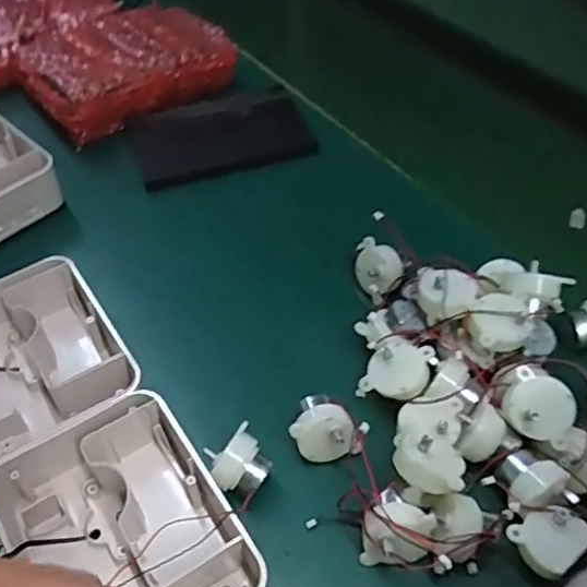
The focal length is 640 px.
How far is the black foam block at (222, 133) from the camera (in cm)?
55.4
